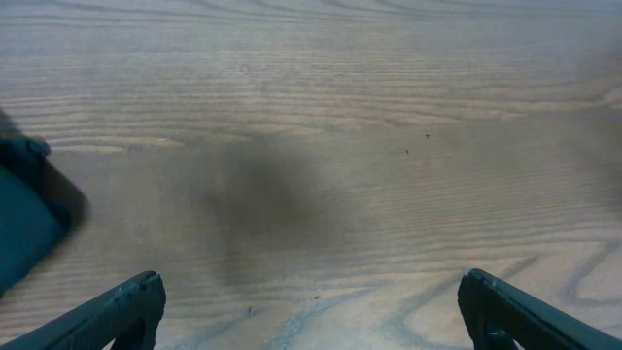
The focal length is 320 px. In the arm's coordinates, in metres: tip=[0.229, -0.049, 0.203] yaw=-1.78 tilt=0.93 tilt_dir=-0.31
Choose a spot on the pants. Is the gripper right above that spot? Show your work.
Pants: pixel (23, 228)
Spot straight below the gripper: (279, 319)
Gap right in the picture ≈ -0.210 m
Gap up in the picture ≈ 0.060 m
Picture right, in the arm's axes = (cos(yaw), sin(yaw)) = (cos(-1.78), sin(-1.78)) = (-0.208, -0.978)
Picture up, in the arm's axes = (-sin(yaw), cos(yaw)) = (0.978, -0.208)
Move = gap right × picture right + gap up × picture up = -0.210 × (-0.208, -0.978) + 0.060 × (0.978, -0.208) = (0.102, 0.193) m
Target = tip + move = (0.229, -0.049) + (0.102, 0.193) = (0.331, 0.144) m
Length of the move = √(0.102² + 0.193²) = 0.218 m
Lined up (within 0.02 m)? 0.218 ≥ 0.02, so no
